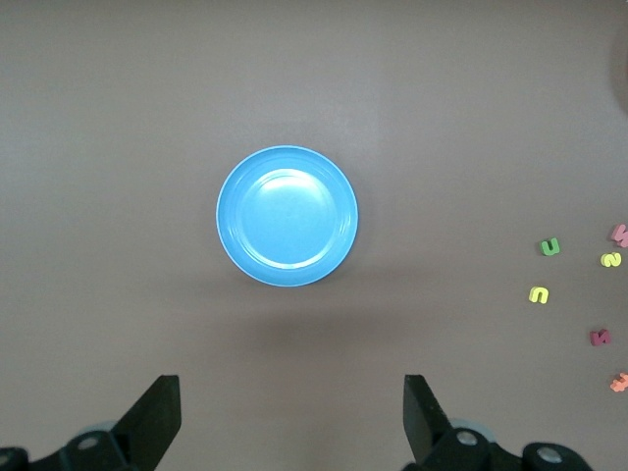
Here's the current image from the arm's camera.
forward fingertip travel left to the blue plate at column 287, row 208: 39.0cm.
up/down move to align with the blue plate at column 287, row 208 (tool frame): 7.3cm up.
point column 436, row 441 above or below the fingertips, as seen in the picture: Below.
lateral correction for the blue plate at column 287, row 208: Left.
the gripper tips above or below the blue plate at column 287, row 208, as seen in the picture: Below.
